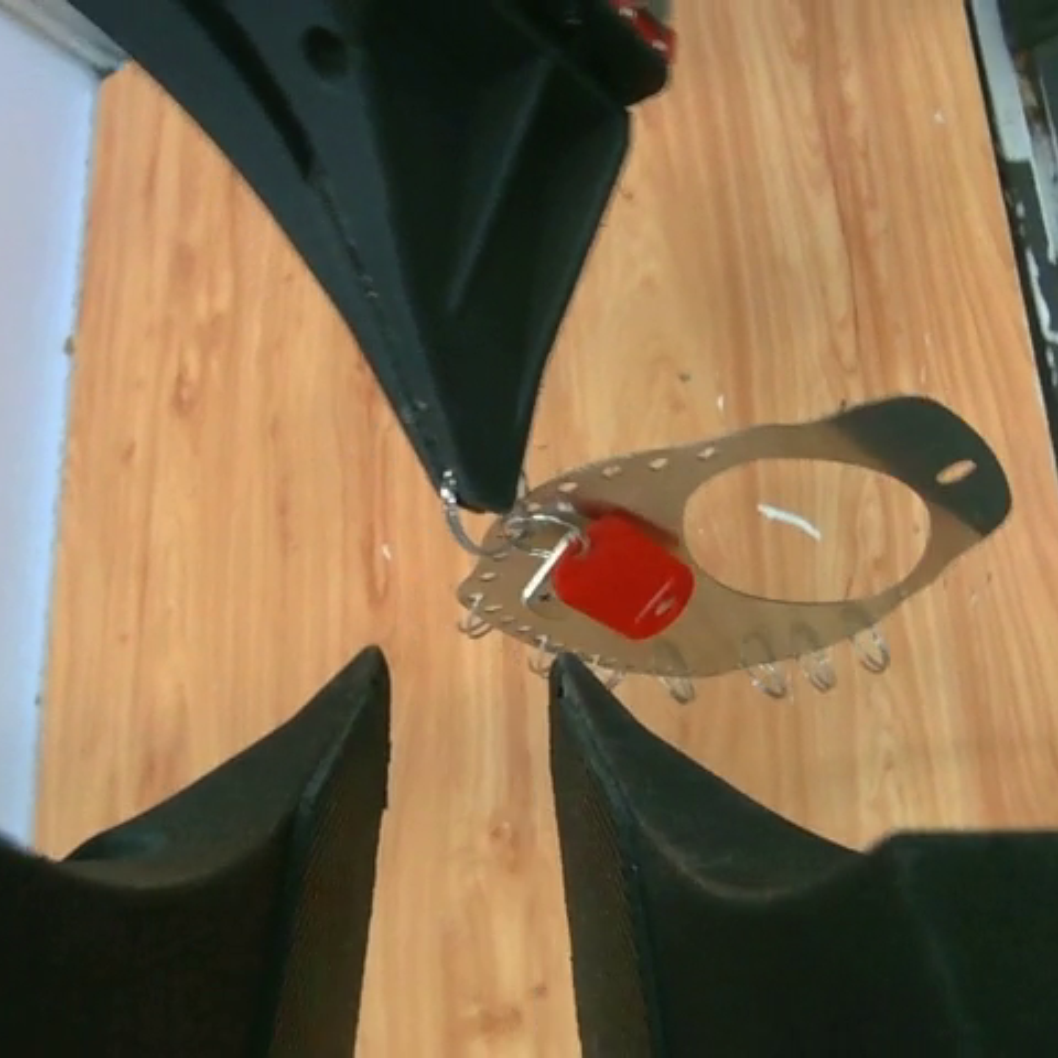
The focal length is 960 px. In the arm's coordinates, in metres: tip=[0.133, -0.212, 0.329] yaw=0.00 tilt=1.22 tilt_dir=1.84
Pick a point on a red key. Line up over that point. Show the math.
Red key: pixel (622, 578)
Where the gripper would land: (904, 748)
Error right in the picture ≈ 0.003 m
Error up in the picture ≈ 0.022 m
Picture right, in the arm's axes = (cos(yaw), sin(yaw)) = (cos(0.00), sin(0.00)) = (1.000, 0.000)
Picture up, in the arm's axes = (-sin(yaw), cos(yaw)) = (0.000, 1.000)
Move = error right × picture right + error up × picture up = 0.003 × (1.000, 0.000) + 0.022 × (0.000, 1.000) = (0.003, 0.022) m
Goal = tip + move = (0.133, -0.212) + (0.003, 0.022) = (0.136, -0.190) m
Distance to move = √(0.003² + 0.022²) = 0.022 m
Lined up before the move (within 0.02 m)? 0.022 ≥ 0.02, so no
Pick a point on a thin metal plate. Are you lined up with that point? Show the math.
Thin metal plate: pixel (633, 483)
Where the gripper would land: (904, 748)
Error right in the picture ≈ 0.011 m (as if seen from straight overhead; perspective puts the point's pixel left of the landing spot)
Error up in the picture ≈ 0.038 m
Picture right, in the arm's axes = (cos(yaw), sin(yaw)) = (cos(0.00), sin(0.00)) = (1.000, 0.000)
Picture up, in the arm's axes = (-sin(yaw), cos(yaw)) = (0.000, 1.000)
Move = error right × picture right + error up × picture up = 0.011 × (1.000, 0.000) + 0.038 × (0.000, 1.000) = (0.011, 0.038) m
Goal = tip + move = (0.133, -0.212) + (0.011, 0.038) = (0.144, -0.174) m
Distance to move = √(0.011² + 0.038²) = 0.040 m
Lined up (within 0.02 m)? 0.040 ≥ 0.02, so no
